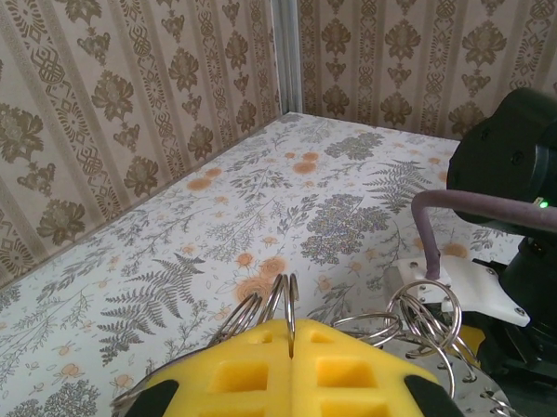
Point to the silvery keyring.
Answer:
(295, 297)

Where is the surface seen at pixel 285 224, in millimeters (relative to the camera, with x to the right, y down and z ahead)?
(9, 22, 506)

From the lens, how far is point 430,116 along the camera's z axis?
0.723 m

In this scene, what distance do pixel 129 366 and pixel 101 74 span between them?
0.394 metres

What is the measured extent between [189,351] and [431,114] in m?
0.629

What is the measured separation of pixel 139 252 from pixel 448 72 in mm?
615

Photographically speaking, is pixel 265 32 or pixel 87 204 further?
pixel 265 32

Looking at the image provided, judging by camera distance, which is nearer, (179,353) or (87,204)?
(179,353)

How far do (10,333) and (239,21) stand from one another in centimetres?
62.4

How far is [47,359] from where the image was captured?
1.187 feet

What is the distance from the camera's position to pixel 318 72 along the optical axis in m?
0.820

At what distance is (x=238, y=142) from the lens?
0.747 meters

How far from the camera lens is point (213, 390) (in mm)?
65

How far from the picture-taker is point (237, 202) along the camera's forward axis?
559 millimetres

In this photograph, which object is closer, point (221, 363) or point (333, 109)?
point (221, 363)

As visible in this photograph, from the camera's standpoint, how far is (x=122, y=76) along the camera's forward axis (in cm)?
53.7

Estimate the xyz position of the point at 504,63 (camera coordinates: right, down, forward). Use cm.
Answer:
(38.4, -24.7, 60.2)

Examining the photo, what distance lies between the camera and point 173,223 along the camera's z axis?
53.0 cm
